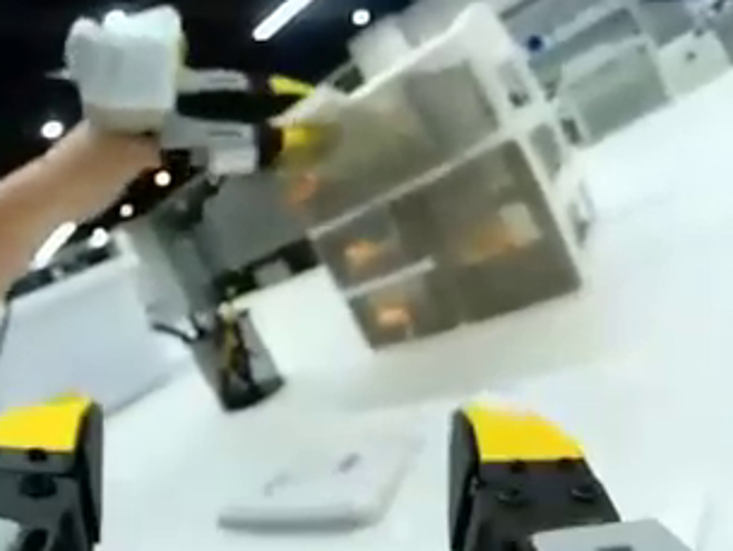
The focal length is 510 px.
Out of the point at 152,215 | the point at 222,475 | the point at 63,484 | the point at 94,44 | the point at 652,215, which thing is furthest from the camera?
the point at 152,215

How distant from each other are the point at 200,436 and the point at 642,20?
5001mm

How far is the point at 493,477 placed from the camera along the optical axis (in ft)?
0.291

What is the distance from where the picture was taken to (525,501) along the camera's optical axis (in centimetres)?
8.1

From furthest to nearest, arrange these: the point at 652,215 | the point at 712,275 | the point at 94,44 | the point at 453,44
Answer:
the point at 652,215
the point at 453,44
the point at 712,275
the point at 94,44

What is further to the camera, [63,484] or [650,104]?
[650,104]

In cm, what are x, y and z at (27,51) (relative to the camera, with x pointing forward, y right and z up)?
(265.5, -228.7, 145.3)

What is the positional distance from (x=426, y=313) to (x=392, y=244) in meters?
0.071

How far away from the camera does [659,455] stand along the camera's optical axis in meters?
0.184

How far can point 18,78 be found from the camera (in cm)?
286.2

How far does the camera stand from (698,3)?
3450 millimetres

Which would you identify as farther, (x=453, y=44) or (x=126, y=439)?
(x=126, y=439)

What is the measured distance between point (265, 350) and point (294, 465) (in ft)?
0.815

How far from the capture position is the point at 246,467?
38.5 cm

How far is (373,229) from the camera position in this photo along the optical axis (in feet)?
1.489

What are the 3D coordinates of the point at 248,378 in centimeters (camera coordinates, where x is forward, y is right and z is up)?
(54.6, -12.5, -11.7)

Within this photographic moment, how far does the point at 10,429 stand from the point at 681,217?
0.475 meters

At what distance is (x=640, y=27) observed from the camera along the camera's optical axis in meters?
3.894

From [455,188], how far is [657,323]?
193 mm

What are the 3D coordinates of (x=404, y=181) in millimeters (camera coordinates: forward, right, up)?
(414, 32, 76)

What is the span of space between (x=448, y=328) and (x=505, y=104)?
19.9 centimetres

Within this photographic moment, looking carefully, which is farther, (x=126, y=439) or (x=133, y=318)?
(x=133, y=318)

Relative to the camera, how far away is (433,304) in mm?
453
